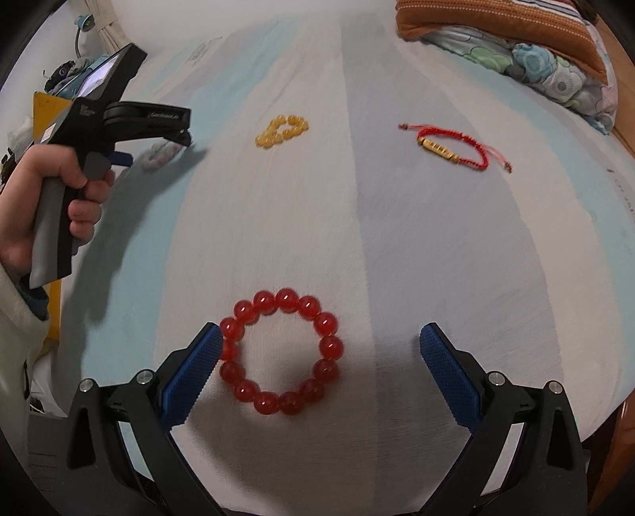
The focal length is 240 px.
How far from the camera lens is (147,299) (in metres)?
0.148

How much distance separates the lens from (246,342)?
0.434ft

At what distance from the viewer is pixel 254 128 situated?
9.10 inches

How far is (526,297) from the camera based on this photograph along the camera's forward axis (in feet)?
0.415

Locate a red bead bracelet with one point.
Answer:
[281, 351]

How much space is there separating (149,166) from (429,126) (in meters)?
0.324

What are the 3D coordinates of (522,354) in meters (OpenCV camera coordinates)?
(0.129, 0.062, 0.110)

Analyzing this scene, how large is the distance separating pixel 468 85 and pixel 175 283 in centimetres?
51.5

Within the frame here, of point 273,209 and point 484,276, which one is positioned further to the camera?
point 273,209

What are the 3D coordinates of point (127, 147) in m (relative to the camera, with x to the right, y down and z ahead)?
(-0.326, -0.184, 0.275)

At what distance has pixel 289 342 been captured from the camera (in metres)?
0.132

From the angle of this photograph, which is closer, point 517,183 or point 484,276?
point 484,276

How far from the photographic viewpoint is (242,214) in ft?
0.569

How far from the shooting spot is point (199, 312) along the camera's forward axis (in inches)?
5.58

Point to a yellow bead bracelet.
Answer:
(283, 130)

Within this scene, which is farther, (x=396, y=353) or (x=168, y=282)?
(x=168, y=282)

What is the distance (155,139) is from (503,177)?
43.5 centimetres

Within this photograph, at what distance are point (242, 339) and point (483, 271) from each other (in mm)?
160

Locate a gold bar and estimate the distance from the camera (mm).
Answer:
(436, 148), 189 mm

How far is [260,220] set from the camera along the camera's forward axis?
169 mm
